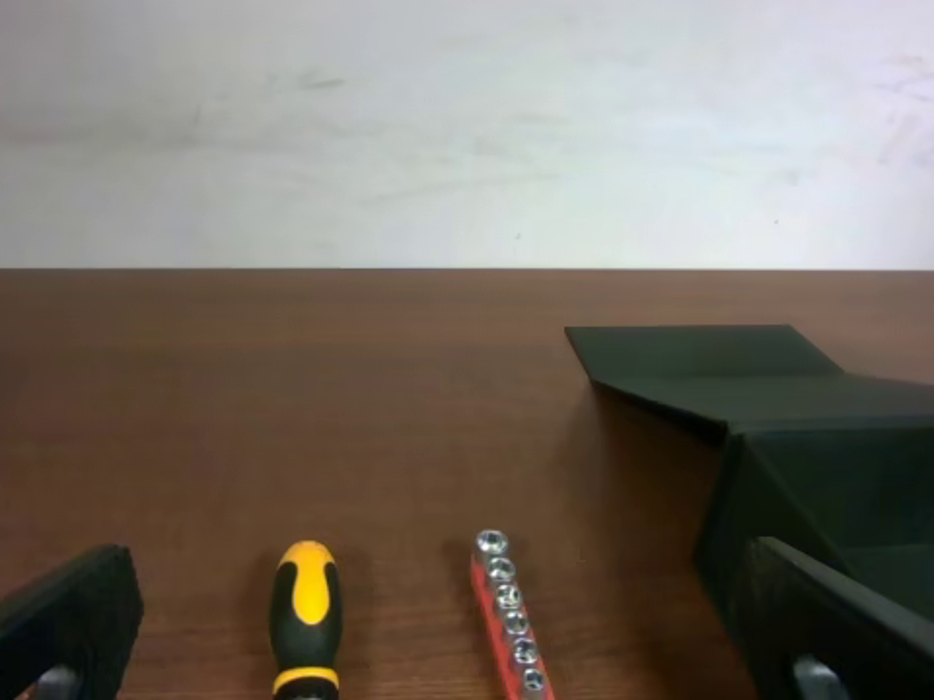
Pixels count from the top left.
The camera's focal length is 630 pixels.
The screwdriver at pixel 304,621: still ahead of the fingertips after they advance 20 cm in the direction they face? No.
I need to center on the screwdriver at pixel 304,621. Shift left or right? left
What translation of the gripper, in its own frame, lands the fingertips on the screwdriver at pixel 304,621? Left: 5.3 cm, down: 13.0 cm, forward: 10.3 cm.
